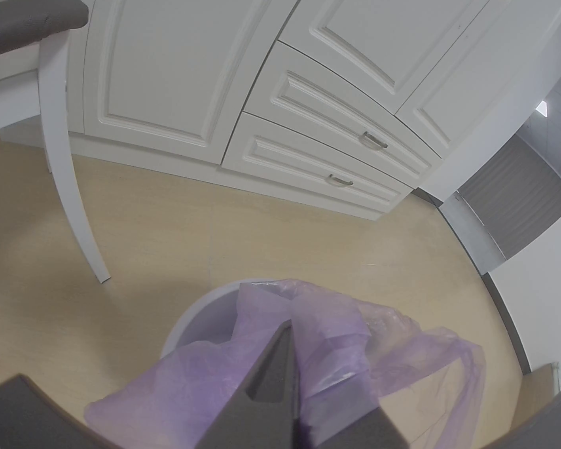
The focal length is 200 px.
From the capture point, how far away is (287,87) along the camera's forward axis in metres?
0.422

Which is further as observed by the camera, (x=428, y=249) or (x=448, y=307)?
(x=428, y=249)

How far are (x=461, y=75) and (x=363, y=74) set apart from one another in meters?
0.359

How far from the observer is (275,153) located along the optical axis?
0.575 meters

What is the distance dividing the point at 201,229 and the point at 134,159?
0.294 metres

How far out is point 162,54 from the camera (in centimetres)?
31.6

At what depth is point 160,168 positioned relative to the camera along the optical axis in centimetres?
56.0

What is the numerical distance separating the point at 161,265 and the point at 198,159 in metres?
0.308

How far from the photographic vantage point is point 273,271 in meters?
0.545

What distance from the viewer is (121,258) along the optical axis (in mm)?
383

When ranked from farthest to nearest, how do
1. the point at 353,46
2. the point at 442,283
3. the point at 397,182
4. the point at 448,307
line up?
1. the point at 442,283
2. the point at 448,307
3. the point at 397,182
4. the point at 353,46

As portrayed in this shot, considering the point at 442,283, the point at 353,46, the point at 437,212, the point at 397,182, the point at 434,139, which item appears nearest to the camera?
the point at 353,46

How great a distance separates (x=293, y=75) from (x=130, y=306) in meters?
0.594

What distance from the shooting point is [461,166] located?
1.522m

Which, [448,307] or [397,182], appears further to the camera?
[448,307]

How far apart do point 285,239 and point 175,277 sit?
336 millimetres

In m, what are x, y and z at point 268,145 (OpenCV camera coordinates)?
(-0.037, -0.220, 0.548)

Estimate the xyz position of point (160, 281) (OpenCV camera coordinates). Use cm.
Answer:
(-25.5, 12.1, 39.8)

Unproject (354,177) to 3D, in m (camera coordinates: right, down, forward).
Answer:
(0.265, -0.169, 0.695)

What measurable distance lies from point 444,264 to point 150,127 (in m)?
1.697

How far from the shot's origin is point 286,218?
70.0 centimetres

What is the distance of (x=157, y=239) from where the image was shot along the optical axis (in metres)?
0.451

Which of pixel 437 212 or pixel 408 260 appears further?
pixel 437 212
